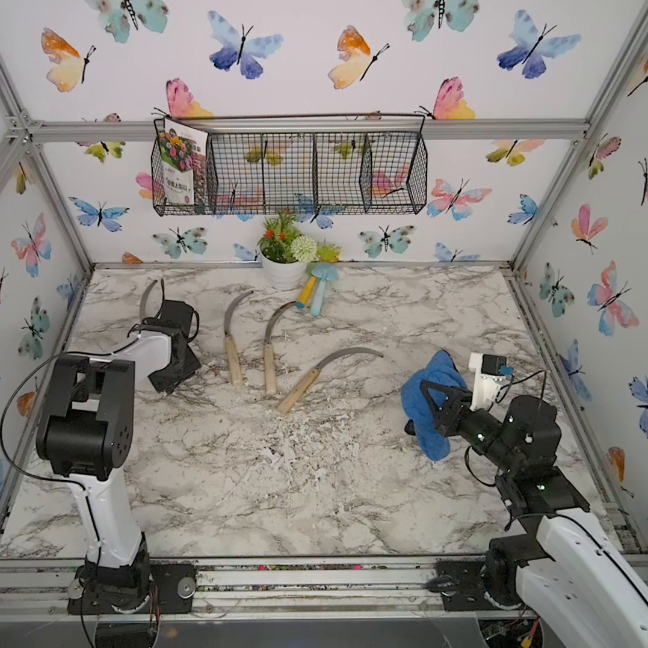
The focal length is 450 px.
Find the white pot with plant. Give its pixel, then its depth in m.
(287, 254), 1.071 m
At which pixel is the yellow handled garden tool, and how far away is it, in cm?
(307, 290), 115.4 cm
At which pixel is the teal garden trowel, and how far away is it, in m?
(325, 271), 1.191 m
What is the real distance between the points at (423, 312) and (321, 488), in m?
0.514
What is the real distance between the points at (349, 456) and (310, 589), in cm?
24.2
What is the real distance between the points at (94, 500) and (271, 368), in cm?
50.1
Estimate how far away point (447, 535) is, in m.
0.811
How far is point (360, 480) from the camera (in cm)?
87.4
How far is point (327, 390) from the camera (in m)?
0.993
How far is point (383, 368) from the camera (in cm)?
102.8
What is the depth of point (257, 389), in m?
0.992
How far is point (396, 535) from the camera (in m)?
0.811
